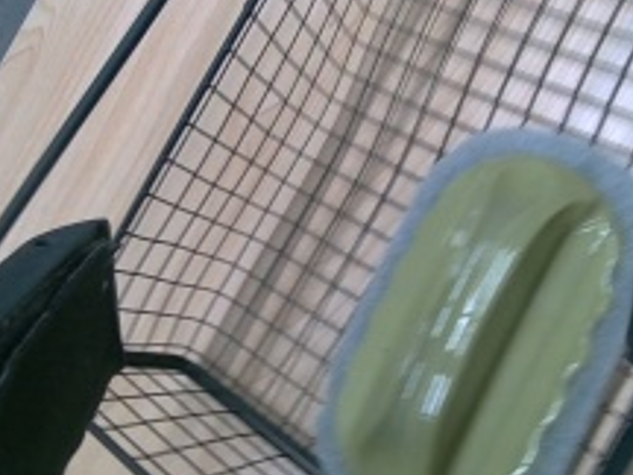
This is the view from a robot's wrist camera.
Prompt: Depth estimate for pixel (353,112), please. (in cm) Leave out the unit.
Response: 26.0

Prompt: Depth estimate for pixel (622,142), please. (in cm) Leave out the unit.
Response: 21.6

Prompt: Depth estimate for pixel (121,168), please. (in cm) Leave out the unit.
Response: 30.7

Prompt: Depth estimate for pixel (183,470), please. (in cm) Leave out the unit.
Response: 26.1

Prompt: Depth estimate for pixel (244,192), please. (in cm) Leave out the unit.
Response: 27.4

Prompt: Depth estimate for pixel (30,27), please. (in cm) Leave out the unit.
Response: 35.8

